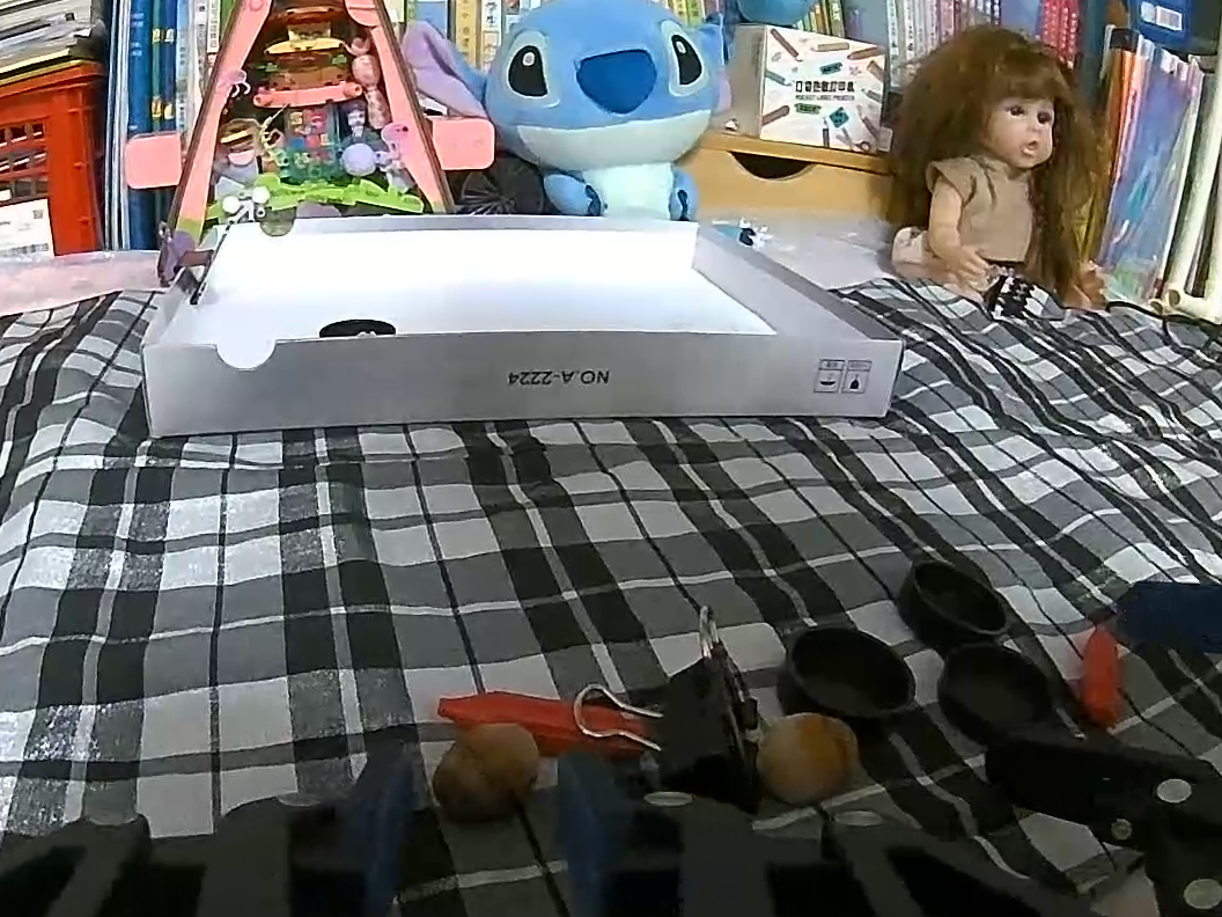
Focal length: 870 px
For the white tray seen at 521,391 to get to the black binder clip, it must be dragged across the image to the right.
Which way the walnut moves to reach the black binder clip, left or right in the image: right.
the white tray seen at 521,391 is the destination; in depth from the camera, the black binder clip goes farther
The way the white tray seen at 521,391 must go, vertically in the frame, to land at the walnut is down.
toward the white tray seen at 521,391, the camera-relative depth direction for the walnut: farther
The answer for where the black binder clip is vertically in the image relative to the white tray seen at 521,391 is down.
